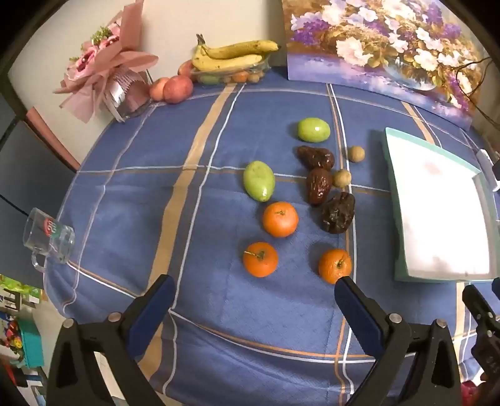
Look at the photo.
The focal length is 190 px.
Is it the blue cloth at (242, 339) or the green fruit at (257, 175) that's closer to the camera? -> blue cloth
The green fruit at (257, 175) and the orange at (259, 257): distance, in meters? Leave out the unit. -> 0.09
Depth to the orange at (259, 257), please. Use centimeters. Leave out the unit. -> 18
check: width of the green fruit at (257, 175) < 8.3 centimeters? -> Yes
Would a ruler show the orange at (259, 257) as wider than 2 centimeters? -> Yes
